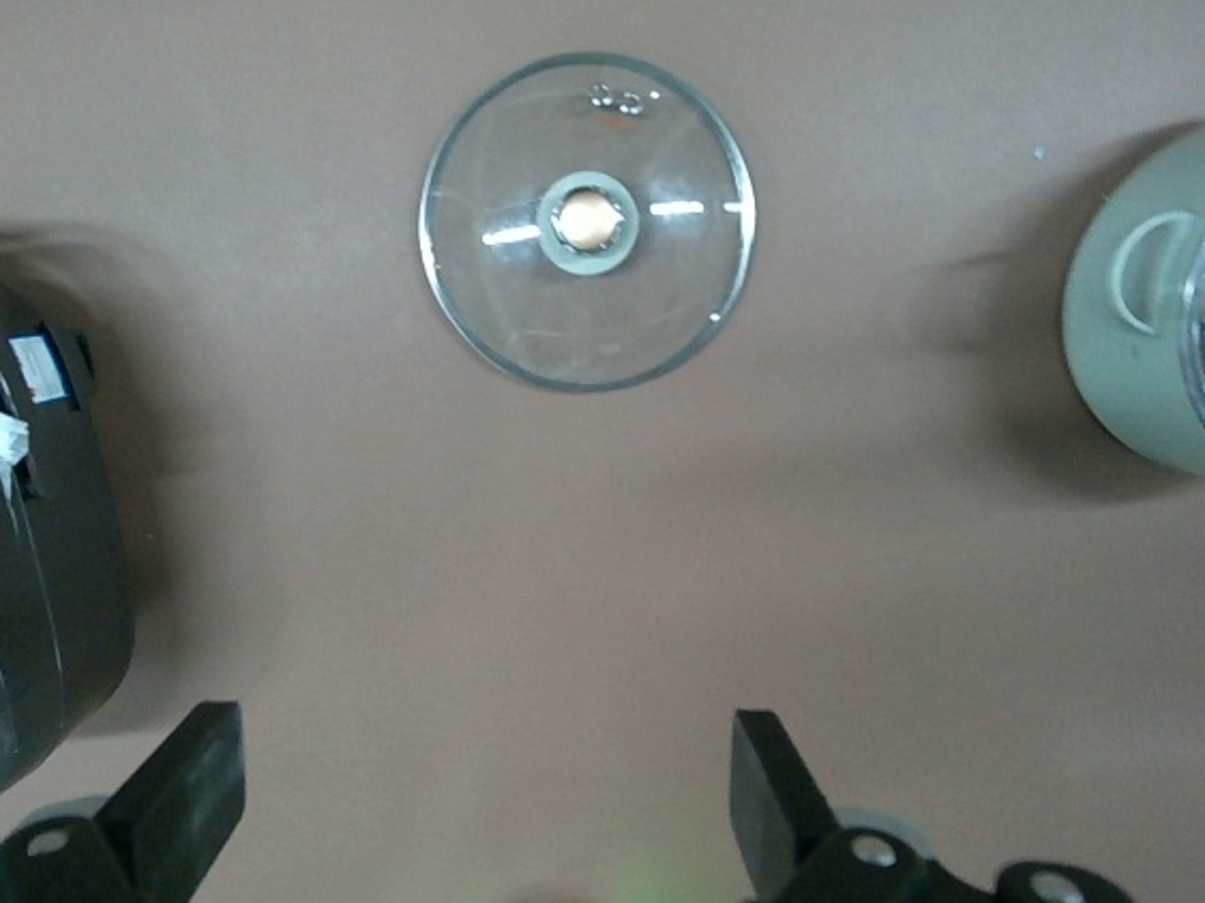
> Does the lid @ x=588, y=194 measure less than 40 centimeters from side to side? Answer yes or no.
yes
